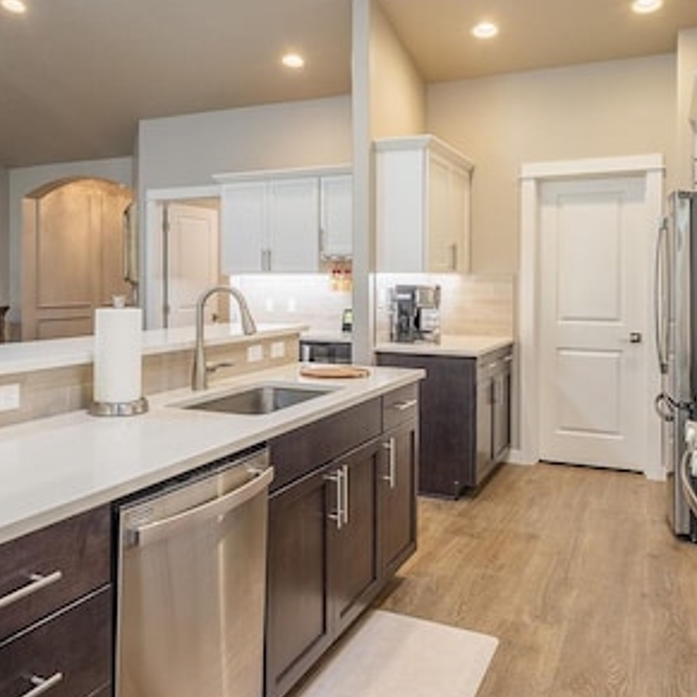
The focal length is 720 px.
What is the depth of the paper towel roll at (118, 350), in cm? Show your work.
Endpoints: (118, 307), (118, 405)
True size: about 30.1 cm
Size in the image = 405 - 307 = 98 px
Distance from the camera = focal length * true size / size in the image = 720 * 30.1 / 98 = 221.1 cm
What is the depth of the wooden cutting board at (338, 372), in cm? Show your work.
Endpoints: (299, 371), (369, 372)
True size: about 31.3 cm
Size in the image = sqrt((369 - 299)^2 + (372 - 371)^2) = 70 px
Distance from the camera = focal length * true size / size in the image = 720 * 31.3 / 70 = 321.9 cm
